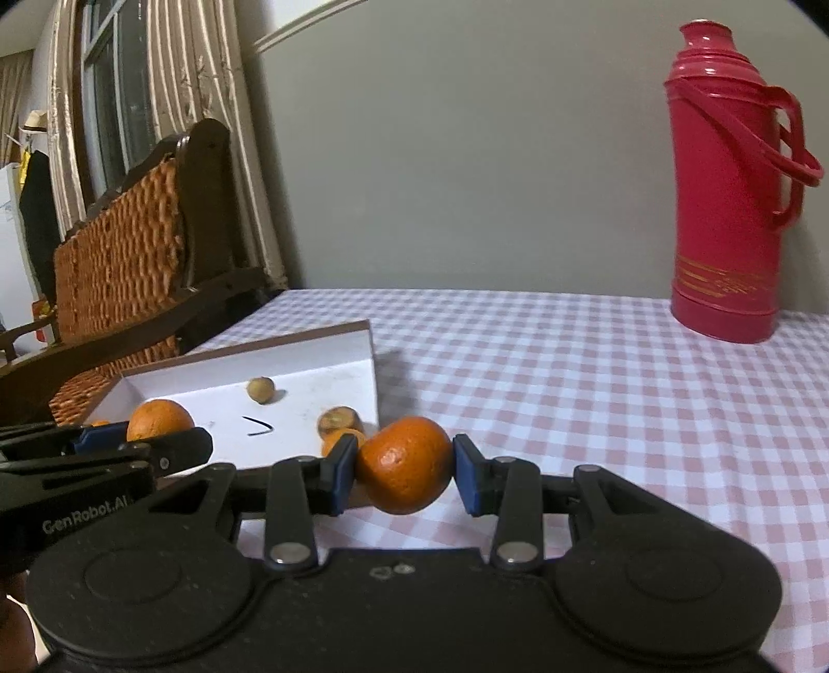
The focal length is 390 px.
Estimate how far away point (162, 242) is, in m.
0.65
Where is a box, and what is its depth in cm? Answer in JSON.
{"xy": [324, 367], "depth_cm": 41.3}
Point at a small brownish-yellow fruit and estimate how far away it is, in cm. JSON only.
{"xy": [341, 417], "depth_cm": 28.9}
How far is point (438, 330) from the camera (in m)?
0.47
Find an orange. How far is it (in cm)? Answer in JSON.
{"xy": [404, 466], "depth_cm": 12.2}
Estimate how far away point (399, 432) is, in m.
0.13
